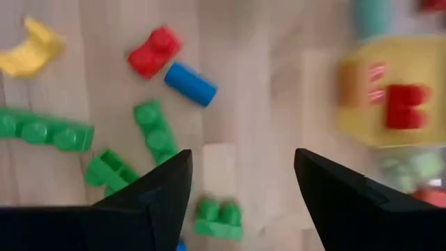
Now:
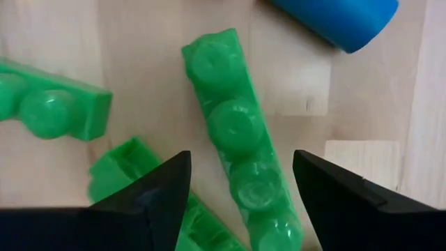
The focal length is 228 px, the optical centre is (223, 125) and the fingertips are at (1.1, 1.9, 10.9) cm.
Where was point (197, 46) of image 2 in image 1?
[139, 110]
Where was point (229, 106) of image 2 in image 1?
[154, 132]
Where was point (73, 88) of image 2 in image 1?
[77, 127]
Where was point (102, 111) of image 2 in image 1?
[90, 136]
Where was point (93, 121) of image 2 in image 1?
[86, 142]
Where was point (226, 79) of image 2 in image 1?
[152, 122]
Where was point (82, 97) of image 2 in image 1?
[82, 131]
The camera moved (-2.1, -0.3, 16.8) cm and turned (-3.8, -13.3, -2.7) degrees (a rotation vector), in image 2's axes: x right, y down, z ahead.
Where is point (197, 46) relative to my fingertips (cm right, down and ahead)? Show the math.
In image 1: (139, 110)
Lens distortion: small
With the camera's turn undone = (139, 110) rotated by (3.8, 13.3, 2.7) degrees = (196, 93)
Disparity in y = 93 - 46 = 47 px
Pixels from centre = 93 - 125 = -32 px
Depth = (focal length * move down - pixels from centre * move ahead) / disparity = (228 * (-0.3) - (-32) * 16.8) / 47 = (-68.4 - (-537.6)) / 47 = 469.2 / 47 = 10.0 cm
Right of the camera = (x - centre x) * depth / focal length = (197 - 223) * 10.0 / 228 = -1.1 cm
Down from the camera = (y - centre y) * depth / focal length = (46 - 125) * 10.0 / 228 = -3.5 cm
From the fingertips = (right, down, depth) - fingertips = (-1.1, -3.5, 10.0) - (1.1, 1.9, 10.9) = (-2.2, -5.4, -0.9) cm
Between the fingers? no
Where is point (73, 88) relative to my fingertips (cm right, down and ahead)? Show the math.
In image 1: (77, 127)
Lens distortion: small
With the camera's turn undone = (77, 127) rotated by (3.8, 13.3, 2.7) degrees = (143, 107)
Disparity in x = 143 - 73 = 70 px
Pixels from centre = 143 - 223 = -80 px
Depth = (focal length * move right - pixels from centre * move ahead) / disparity = (228 * (-2.1) - (-80) * 16.8) / 70 = (-478.8 - (-1344)) / 70 = 865.2 / 70 = 12.4 cm
Right of the camera = (x - centre x) * depth / focal length = (73 - 223) * 12.4 / 228 = -8.2 cm
Down from the camera = (y - centre y) * depth / focal length = (88 - 125) * 12.4 / 228 = -2.0 cm
From the fingertips = (right, down, depth) - fingertips = (-8.2, -2.0, 12.4) - (1.1, 1.9, 10.9) = (-9.3, -3.9, 1.5) cm
Between the fingers? no
